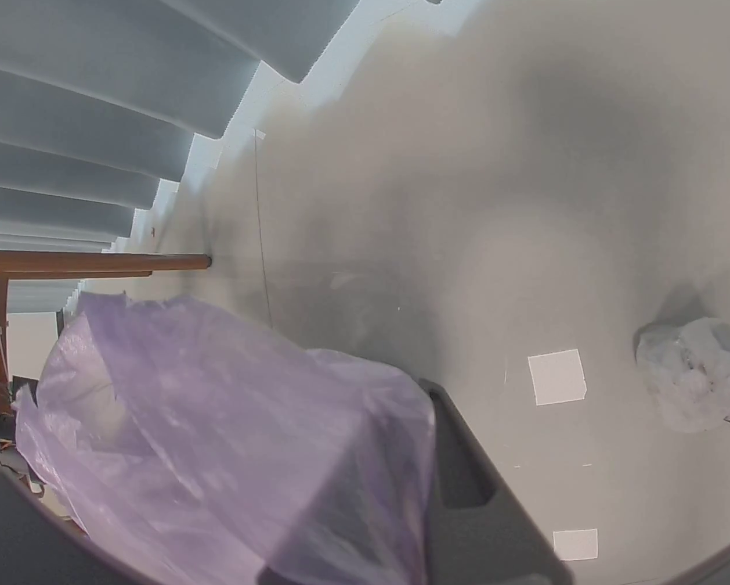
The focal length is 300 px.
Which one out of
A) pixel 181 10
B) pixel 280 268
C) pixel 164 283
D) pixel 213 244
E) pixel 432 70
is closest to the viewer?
pixel 181 10

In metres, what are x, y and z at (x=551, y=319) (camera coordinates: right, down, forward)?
(0.170, 0.030, 0.246)

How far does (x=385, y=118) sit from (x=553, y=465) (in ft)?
1.417

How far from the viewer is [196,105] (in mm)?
391

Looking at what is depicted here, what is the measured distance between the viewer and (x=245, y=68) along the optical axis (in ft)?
1.299

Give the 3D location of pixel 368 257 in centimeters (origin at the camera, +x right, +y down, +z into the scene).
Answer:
(0.4, -4.1, 35.3)

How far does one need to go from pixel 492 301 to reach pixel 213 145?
0.597m

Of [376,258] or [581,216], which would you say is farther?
[376,258]

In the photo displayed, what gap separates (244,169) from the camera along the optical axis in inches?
19.14

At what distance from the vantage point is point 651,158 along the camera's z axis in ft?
0.573

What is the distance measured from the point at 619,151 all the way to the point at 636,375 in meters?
0.210

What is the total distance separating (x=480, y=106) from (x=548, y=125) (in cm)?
7.7

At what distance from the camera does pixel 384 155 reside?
1.087 feet

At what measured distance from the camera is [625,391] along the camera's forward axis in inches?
8.27

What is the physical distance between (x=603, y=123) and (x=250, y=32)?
0.397 m

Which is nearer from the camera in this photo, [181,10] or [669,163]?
[669,163]

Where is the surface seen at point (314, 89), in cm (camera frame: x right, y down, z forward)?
(-8.6, -29.8, 39.0)

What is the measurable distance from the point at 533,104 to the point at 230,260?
509 mm

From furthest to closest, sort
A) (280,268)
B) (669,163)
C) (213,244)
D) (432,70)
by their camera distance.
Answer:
1. (213,244)
2. (280,268)
3. (432,70)
4. (669,163)

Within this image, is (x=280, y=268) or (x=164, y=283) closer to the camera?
(x=280, y=268)

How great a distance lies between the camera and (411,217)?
318 mm

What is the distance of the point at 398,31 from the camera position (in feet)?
1.006

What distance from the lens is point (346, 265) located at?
1.222 ft
